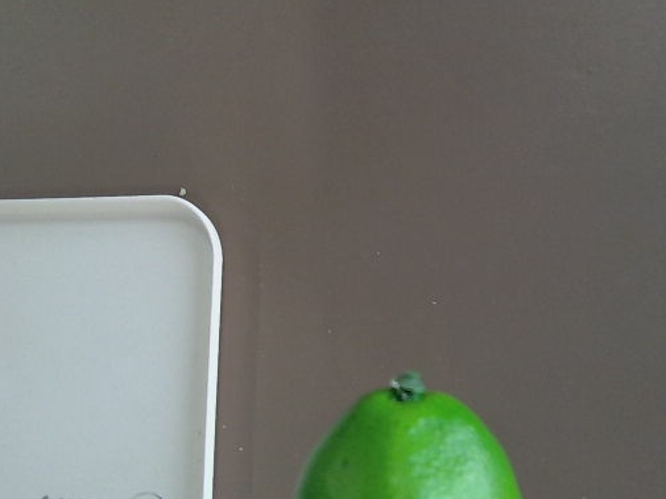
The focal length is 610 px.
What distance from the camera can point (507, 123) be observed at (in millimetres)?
287

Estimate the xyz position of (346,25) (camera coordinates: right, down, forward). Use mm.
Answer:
(7, -115, 318)

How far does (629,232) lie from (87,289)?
11.21 inches

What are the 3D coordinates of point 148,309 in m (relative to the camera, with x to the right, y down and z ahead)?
(-0.101, 0.033, 0.336)

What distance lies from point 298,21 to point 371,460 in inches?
10.44

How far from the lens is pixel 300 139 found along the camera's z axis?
0.320 m

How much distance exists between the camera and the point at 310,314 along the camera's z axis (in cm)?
30.8

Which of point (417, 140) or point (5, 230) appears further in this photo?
point (5, 230)

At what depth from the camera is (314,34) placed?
32.3cm

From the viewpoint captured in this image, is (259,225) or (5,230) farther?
(5,230)

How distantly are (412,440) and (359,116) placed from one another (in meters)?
0.218

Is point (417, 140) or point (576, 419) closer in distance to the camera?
point (576, 419)

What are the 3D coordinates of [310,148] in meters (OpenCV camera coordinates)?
(-0.011, -0.052, 0.317)

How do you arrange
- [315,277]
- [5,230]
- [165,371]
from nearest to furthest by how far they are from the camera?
[315,277], [165,371], [5,230]

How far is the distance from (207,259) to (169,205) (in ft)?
0.119

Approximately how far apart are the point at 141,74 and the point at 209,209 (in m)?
0.092

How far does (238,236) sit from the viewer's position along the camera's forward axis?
32.5cm

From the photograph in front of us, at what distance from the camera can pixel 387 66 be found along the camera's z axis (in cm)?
30.8

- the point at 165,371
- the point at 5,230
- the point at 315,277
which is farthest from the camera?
the point at 5,230

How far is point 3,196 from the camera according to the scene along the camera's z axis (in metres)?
0.379

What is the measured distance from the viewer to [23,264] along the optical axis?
367mm

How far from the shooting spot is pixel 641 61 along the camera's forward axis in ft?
0.887

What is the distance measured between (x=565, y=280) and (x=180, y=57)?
238mm
